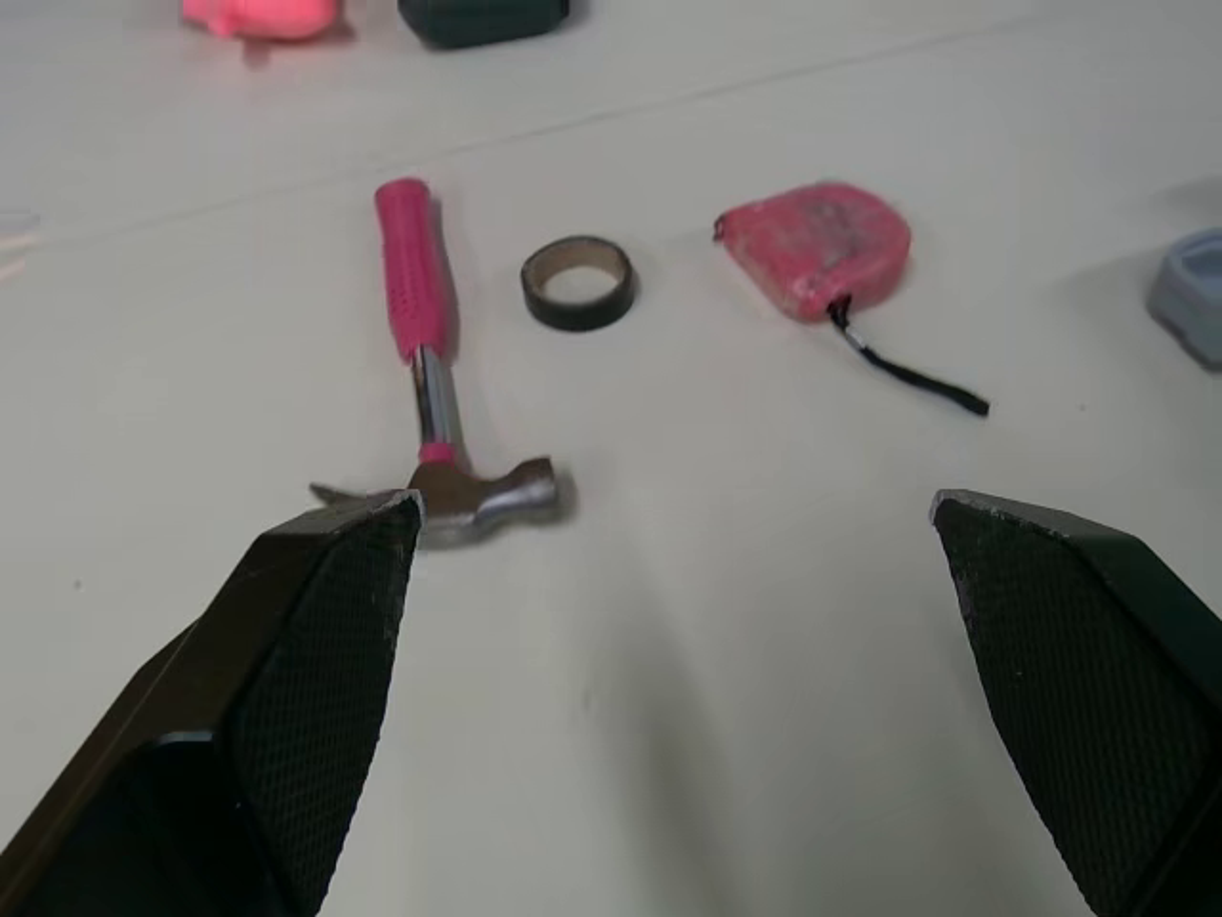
The black tape roll is roughly 1.6 in across.
The black tape roll has a depth from the camera of 11.5 in.
The hammer at (464,507) and the black tape roll at (569,253) sit about 4.8 in from each other.
Seen from the camera, the hammer lies at a depth of 8.6 in.
